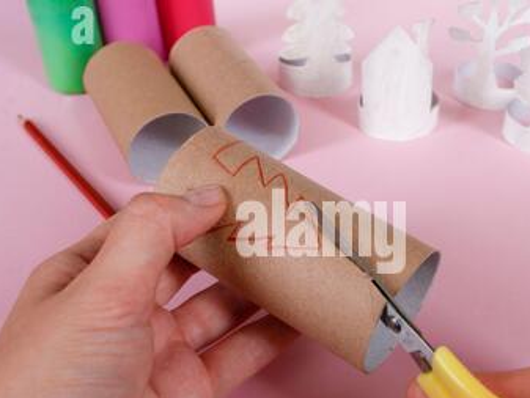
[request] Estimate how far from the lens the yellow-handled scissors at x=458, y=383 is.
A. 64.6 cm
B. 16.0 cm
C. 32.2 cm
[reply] C
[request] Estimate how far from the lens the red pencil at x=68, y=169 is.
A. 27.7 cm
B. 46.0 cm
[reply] B
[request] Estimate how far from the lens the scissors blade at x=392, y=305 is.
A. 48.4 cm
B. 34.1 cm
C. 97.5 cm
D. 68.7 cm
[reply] B
